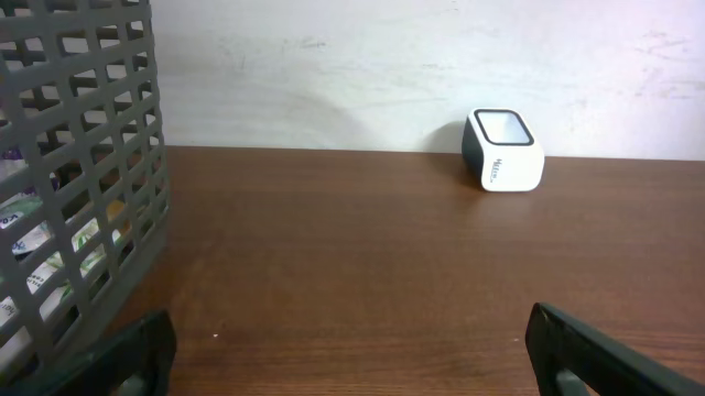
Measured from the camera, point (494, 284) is 354 millimeters away.
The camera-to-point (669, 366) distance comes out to 282 millimeters.
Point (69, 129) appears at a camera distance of 213 millimeters.
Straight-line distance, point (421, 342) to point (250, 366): 135 millimeters.
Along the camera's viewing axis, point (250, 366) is 267 millimeters out.
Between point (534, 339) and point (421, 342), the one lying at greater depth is point (421, 342).
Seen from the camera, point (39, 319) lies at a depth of 205 millimeters.
